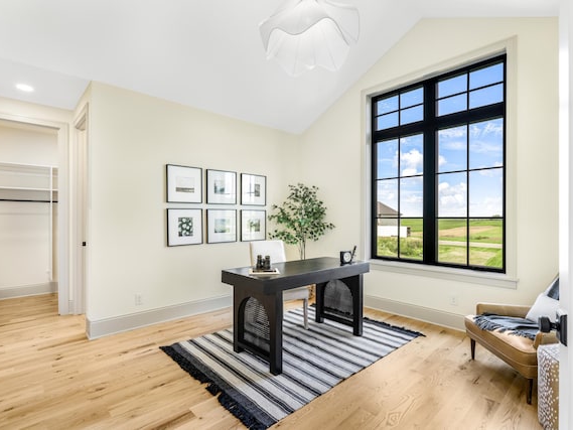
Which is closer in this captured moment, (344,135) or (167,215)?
(167,215)

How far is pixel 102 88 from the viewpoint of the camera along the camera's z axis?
10.9ft

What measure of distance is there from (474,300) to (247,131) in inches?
139

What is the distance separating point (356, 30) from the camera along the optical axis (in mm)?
2249

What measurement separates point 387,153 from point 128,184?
10.7ft

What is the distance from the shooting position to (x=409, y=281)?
13.1 feet

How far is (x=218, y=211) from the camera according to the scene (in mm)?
4296

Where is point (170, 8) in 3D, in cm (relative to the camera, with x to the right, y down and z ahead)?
(-103, -184, 284)

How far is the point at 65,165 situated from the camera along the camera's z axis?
4.05 meters

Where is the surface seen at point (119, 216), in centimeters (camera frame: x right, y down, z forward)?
(-182, 1, 345)

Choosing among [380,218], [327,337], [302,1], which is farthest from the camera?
[380,218]

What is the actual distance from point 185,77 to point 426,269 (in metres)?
3.54

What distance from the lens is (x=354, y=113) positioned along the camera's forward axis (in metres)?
4.53

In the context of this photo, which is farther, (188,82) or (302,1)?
(188,82)

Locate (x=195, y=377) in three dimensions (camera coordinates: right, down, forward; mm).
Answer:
(-714, 1272, 2504)

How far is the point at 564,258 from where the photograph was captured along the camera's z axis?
793 mm

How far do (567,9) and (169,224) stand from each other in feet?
12.2

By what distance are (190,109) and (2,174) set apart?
307 centimetres

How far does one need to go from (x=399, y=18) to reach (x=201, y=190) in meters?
3.13

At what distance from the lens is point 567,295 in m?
0.77

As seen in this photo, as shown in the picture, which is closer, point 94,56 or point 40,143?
point 94,56

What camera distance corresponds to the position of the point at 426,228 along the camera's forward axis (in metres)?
3.93

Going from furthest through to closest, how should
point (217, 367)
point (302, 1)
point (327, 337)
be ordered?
1. point (327, 337)
2. point (217, 367)
3. point (302, 1)
